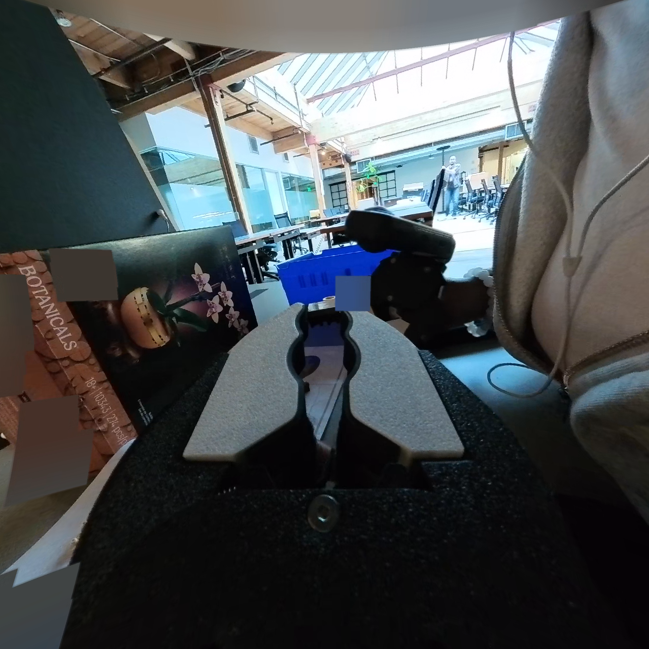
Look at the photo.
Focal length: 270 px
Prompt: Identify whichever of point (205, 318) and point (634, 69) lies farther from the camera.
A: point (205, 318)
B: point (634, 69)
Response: A: point (205, 318)

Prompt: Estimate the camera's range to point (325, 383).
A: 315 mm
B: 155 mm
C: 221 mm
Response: A: 315 mm

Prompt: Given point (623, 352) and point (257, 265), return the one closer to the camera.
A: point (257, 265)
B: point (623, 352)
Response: B: point (623, 352)

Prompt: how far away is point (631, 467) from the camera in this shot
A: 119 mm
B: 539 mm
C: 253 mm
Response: A: 119 mm

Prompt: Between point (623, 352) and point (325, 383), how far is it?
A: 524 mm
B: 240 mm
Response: B: 240 mm

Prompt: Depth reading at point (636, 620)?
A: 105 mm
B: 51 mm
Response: A: 105 mm

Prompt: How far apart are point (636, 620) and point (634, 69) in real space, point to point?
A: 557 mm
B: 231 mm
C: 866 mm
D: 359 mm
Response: B: 231 mm

